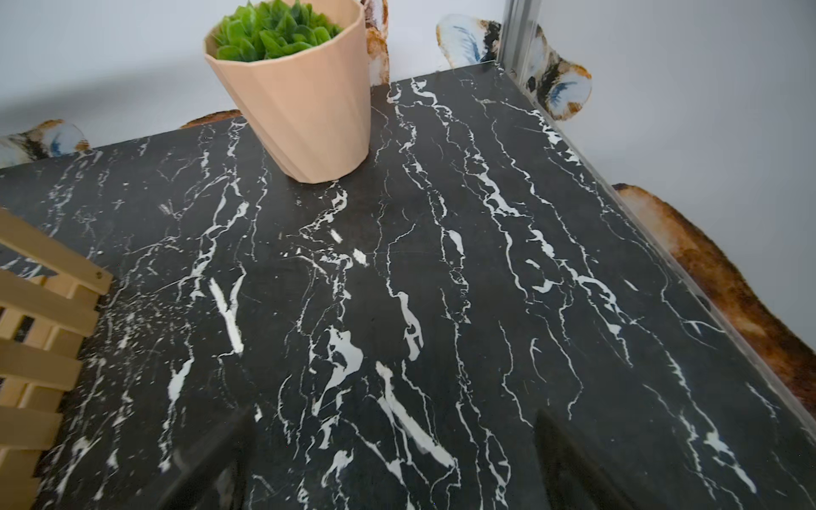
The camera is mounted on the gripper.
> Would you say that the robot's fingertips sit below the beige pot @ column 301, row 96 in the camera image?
yes
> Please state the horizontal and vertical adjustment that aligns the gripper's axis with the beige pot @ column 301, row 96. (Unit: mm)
left 76 millimeters, up 94 millimeters
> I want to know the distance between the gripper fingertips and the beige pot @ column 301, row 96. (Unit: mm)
about 225 millimeters
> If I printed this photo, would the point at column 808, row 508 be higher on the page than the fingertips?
no
